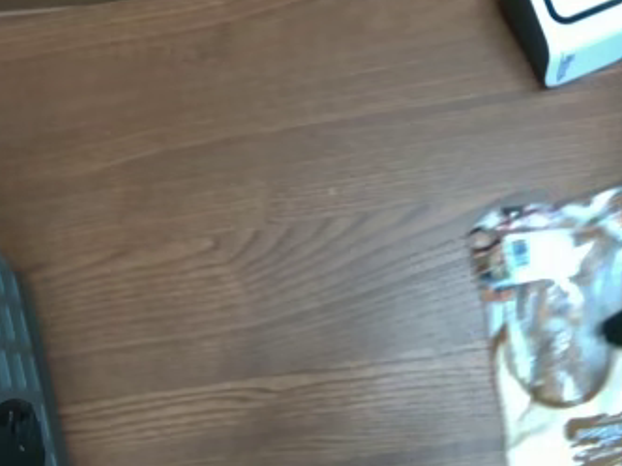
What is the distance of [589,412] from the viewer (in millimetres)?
457

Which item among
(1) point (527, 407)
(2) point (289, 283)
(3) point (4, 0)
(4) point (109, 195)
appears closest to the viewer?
(1) point (527, 407)

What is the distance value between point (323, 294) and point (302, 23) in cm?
26.0

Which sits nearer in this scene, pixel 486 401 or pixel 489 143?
pixel 486 401

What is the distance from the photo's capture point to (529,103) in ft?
1.73

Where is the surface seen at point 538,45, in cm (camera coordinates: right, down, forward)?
(19.2, -15.8, 49.7)

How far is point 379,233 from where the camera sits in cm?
51.5

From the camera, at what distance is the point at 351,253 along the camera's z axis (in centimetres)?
51.4

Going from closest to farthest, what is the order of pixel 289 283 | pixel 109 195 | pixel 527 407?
pixel 527 407
pixel 289 283
pixel 109 195

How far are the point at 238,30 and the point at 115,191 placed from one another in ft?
0.62

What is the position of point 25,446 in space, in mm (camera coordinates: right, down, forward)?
(-41, 31, 91)

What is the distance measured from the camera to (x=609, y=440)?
1.477 ft

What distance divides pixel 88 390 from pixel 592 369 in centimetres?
40.6

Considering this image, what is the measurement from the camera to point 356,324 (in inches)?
19.61

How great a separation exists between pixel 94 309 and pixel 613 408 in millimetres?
429

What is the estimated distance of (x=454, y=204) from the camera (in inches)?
20.18

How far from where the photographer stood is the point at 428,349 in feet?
1.59

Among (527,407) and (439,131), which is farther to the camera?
(439,131)

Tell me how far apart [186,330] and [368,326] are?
15.1 centimetres

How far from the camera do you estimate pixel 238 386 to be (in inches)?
19.61

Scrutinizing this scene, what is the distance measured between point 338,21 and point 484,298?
29.1cm

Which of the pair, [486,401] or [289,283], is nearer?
[486,401]

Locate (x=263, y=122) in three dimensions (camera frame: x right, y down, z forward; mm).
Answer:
(-42, -100, 555)
